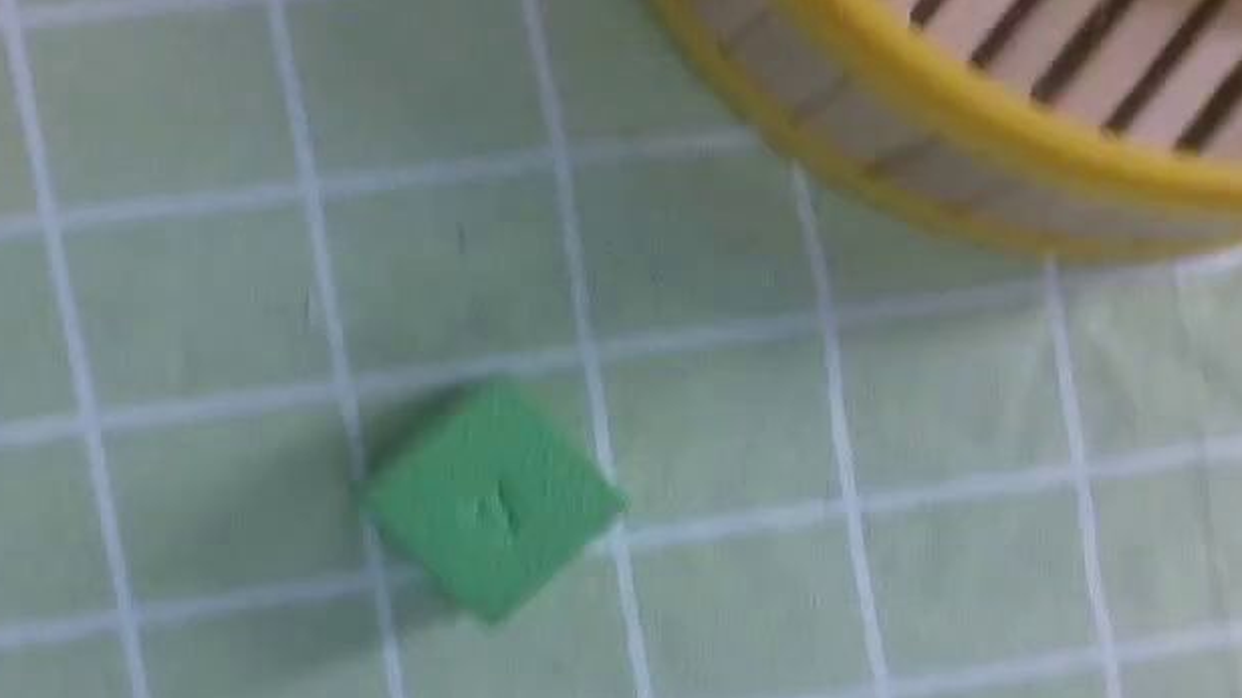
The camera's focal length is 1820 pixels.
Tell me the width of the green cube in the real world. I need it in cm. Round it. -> approximately 3 centimeters
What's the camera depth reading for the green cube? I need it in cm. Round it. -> approximately 31 centimeters
